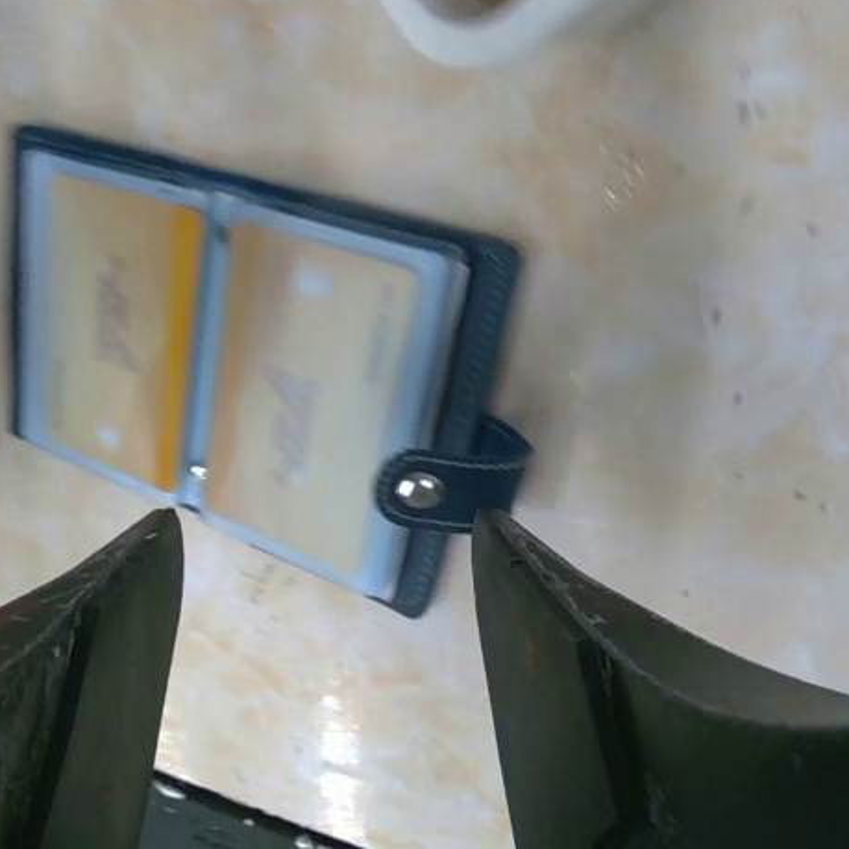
[request] How far laterally do the gripper fingers have to travel to be aligned with the card holder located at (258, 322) (centimeters)? Format: JSON Positive means right.
[reply] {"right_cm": -2.0}
[request] Can you tell how far the card holder is from the camera (centimeters)? Format: JSON
[reply] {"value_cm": 21.1}
